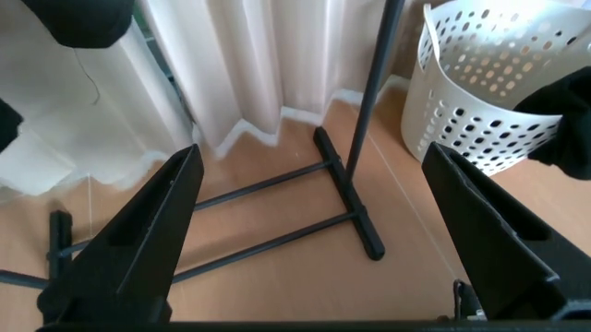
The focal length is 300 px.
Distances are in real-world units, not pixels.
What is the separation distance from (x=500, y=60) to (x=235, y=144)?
2.651 ft

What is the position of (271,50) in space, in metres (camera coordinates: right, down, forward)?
(-0.056, -0.283, 0.739)

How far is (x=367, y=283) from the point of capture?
721 millimetres

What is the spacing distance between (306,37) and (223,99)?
10.47 inches

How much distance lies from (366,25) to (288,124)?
36.4cm

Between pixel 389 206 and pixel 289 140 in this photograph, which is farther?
pixel 289 140

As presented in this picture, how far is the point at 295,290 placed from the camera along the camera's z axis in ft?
2.364

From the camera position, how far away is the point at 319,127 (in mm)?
921

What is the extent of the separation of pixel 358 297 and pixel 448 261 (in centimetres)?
24.2

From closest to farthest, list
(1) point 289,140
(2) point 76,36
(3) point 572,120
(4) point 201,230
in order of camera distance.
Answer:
(2) point 76,36 → (3) point 572,120 → (4) point 201,230 → (1) point 289,140

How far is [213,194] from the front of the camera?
85.7cm

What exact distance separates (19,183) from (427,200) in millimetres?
1092

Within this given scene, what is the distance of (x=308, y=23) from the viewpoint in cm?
67.7

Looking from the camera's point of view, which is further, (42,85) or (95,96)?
(95,96)

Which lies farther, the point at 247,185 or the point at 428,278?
the point at 247,185

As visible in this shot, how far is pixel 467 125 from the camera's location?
0.640 metres

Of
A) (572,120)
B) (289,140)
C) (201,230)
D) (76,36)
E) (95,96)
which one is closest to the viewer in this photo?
(76,36)

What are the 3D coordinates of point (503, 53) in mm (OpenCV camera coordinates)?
(581, -313, 833)

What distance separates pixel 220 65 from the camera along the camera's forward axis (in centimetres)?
72.8

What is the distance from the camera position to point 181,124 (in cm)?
76.9

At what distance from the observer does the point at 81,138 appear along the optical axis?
2.332ft

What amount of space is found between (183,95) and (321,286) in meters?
0.553

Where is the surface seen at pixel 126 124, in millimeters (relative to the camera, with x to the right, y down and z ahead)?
(-430, -105, 775)
